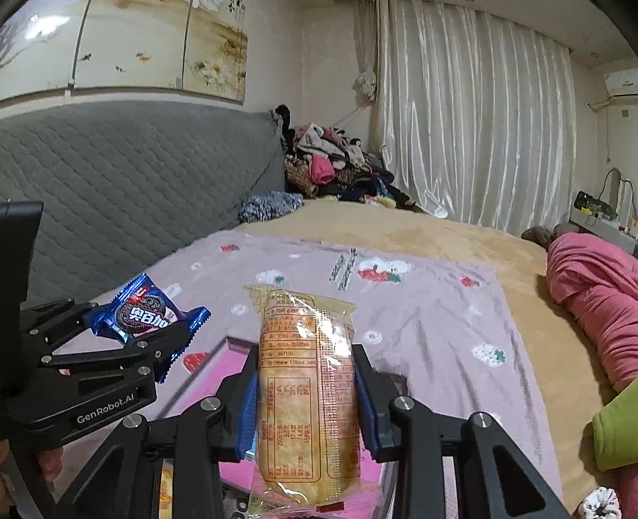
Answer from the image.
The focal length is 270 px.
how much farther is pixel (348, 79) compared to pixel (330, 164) Around 46.9 centimetres.
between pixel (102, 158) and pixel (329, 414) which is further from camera Pixel (102, 158).
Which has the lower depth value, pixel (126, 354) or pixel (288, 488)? Pixel (288, 488).
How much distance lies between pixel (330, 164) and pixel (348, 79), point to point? Around 127.3 centimetres.
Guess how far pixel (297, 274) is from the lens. Around 68.2 centimetres.
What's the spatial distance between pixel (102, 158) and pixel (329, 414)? Around 89.0 centimetres.
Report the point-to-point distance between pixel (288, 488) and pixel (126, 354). Around 11.0 centimetres.
